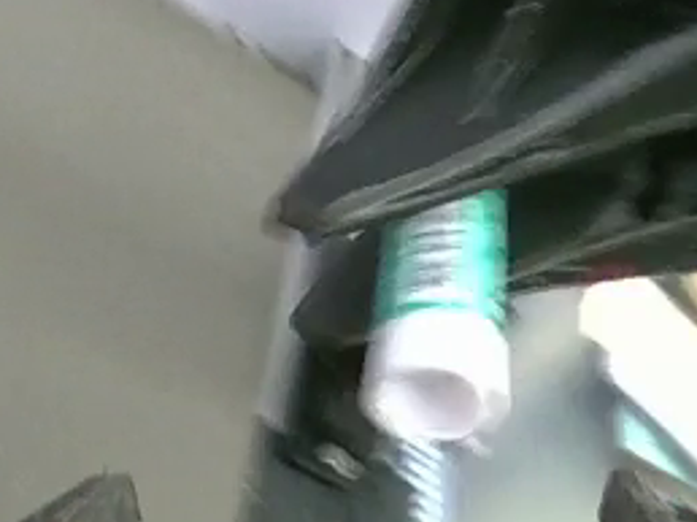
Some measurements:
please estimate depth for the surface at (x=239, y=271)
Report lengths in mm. 649 millimetres
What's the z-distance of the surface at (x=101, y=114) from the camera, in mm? 663 millimetres
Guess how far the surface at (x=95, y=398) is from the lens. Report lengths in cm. 53.2 centimetres
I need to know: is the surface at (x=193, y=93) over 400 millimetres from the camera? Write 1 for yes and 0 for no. 1
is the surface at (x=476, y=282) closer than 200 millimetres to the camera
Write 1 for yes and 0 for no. 1
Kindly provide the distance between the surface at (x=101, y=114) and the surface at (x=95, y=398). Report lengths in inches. 8.2 inches
